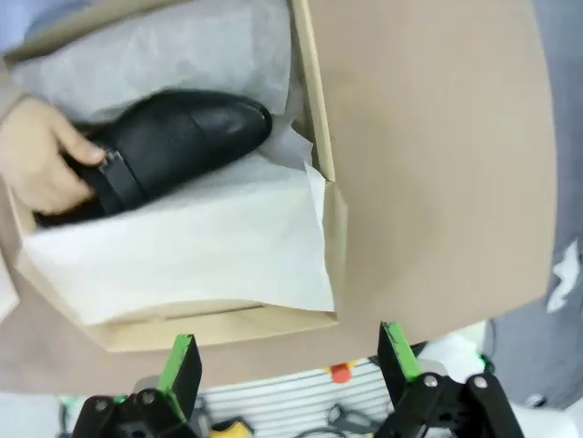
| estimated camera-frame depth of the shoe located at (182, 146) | 0.296 m |
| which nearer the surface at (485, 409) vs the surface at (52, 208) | the surface at (485, 409) |
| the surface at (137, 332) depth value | 0.437 m |
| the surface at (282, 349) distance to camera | 0.483 m |
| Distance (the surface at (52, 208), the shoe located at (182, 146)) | 0.145 m |
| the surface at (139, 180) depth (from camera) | 0.294 m |
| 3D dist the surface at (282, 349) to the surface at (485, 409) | 0.436 m |
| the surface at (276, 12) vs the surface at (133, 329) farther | the surface at (133, 329) |
